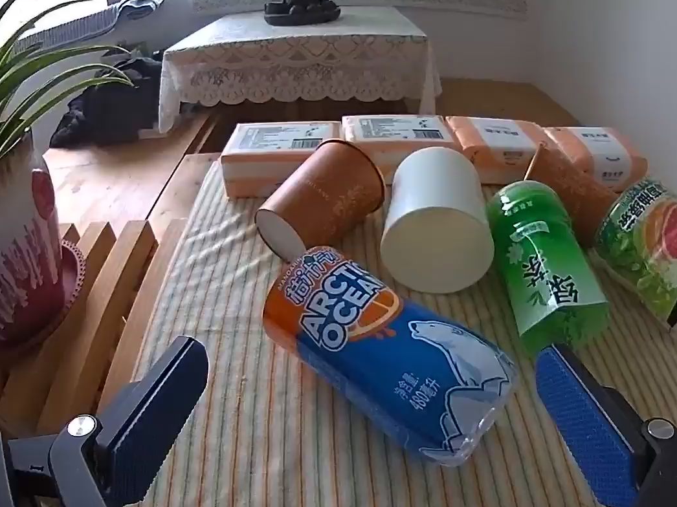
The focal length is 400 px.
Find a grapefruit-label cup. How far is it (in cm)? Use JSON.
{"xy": [652, 239], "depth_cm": 23.6}
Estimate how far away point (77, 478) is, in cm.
4.5
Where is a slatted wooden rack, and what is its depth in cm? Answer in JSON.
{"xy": [70, 376], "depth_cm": 22.2}
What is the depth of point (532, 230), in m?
0.251
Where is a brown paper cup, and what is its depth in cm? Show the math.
Position in the image: (336, 187)
Opposite edges: (273, 252), (368, 157)
Span in the image = √((368 - 273)² + (252 - 157)²) = 134 px
True span ≈ 10.2 cm
Distance = focal length × true span / span in the image = 400 × 10.2 / 134 = 30.4 cm
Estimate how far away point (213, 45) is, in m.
0.911
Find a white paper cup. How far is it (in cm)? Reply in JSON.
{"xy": [436, 242], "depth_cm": 25.6}
